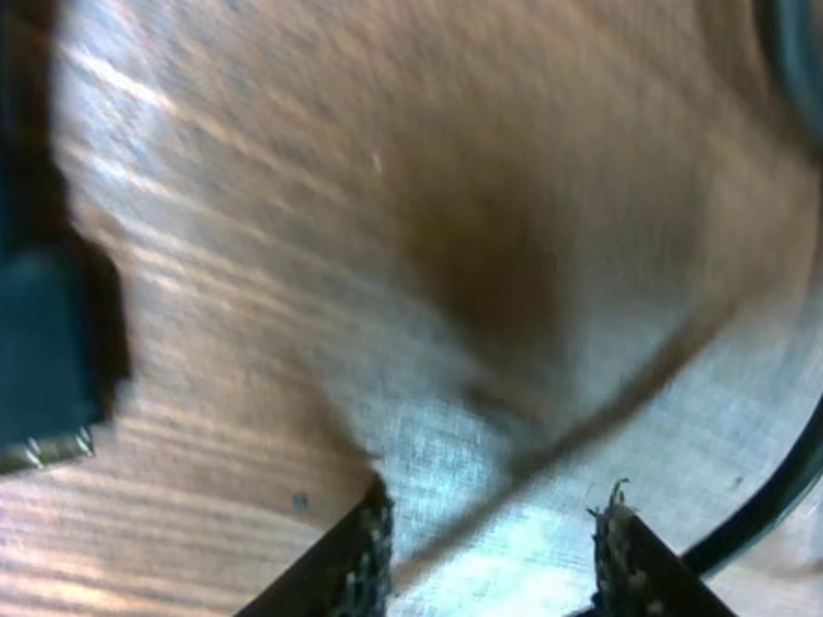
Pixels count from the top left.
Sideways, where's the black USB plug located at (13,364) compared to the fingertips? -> Just about 50 mm to the left.
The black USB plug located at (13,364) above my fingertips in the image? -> Yes.
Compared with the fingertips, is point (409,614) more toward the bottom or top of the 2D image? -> Point (409,614) is nearer the bottom of the 2D image than the fingertips.
